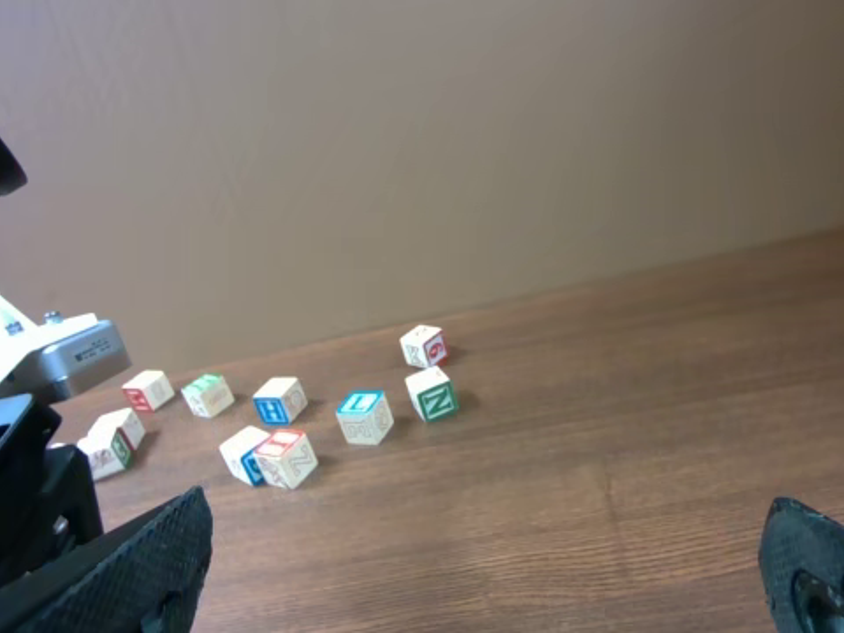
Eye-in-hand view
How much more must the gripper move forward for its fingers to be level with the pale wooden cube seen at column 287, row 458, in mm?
259
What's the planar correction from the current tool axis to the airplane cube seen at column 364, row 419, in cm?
9.5 to the left; 18.2 down
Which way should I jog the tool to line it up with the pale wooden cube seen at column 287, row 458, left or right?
left
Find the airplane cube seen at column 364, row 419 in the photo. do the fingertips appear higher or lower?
lower
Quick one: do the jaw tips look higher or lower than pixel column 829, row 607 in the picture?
higher
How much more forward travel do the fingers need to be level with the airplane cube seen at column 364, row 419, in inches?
11.5
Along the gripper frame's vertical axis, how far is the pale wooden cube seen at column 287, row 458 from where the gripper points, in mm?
194 down
